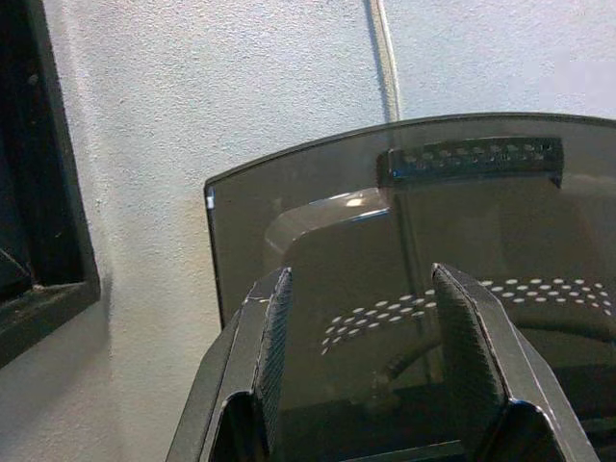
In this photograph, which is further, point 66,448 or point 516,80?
point 516,80

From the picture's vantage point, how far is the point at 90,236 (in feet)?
1.392

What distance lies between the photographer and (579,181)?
351 mm

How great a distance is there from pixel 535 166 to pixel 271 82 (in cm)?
29.0

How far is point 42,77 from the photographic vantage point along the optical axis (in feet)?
1.245

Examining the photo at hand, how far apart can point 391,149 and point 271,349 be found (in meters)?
0.280

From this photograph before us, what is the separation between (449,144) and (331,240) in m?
0.131

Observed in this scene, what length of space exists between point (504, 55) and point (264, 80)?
29.8 centimetres

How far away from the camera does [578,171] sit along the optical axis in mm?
350

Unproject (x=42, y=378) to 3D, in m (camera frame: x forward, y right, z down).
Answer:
(0.360, -0.247, 0.137)

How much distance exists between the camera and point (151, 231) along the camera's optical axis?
1.490 ft

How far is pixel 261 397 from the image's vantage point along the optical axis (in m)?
0.073

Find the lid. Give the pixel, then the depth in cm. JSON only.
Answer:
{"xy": [433, 250], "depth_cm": 33.9}

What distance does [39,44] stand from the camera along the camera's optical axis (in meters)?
0.380

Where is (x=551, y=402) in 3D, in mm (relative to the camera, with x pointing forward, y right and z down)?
(66, 41, 29)

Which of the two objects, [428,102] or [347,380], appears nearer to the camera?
[347,380]

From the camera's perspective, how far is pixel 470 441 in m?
0.078

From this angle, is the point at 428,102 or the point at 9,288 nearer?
the point at 9,288
